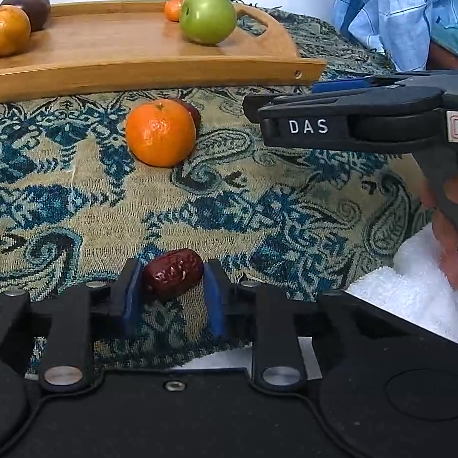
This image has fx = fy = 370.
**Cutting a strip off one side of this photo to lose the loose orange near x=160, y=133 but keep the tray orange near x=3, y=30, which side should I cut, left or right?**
right

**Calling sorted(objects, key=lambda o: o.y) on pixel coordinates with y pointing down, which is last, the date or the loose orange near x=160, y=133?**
the date

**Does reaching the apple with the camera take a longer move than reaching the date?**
yes

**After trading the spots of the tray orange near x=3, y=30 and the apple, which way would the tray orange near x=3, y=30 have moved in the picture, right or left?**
right

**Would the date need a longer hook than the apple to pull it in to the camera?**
no

